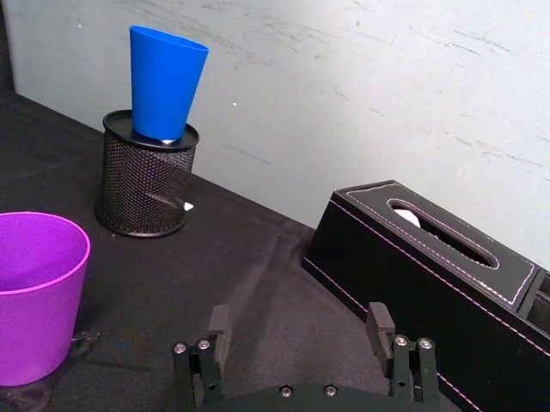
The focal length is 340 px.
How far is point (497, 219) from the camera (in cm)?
60.3
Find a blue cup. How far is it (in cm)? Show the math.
Pixel: (165, 82)
Opposite edges: (131, 80), (194, 98)
Size in the image = sqrt((194 - 131)^2 + (98 - 80)^2) = 66 px
True size: about 5.1 cm
Distance = focal length * true size / size in the image = 340 * 5.1 / 66 = 26.3 cm
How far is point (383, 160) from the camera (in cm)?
63.3
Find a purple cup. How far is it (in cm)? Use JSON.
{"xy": [34, 292], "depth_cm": 14.4}
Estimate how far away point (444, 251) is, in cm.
28.8
